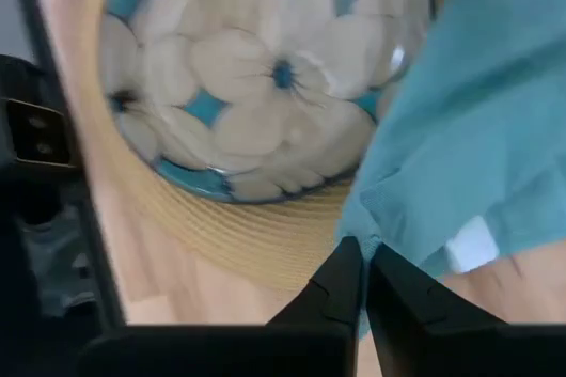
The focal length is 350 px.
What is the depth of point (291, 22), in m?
0.222
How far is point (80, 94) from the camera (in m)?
0.256
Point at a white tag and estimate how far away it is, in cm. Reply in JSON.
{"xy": [474, 242], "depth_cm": 19.8}
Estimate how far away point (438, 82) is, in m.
0.180
